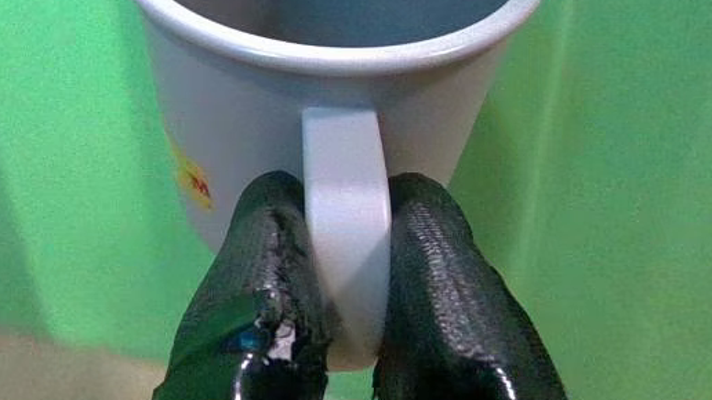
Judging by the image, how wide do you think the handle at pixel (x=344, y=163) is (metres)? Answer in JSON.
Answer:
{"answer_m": 0.010}
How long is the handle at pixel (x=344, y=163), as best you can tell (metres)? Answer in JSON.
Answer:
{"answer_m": 0.038}
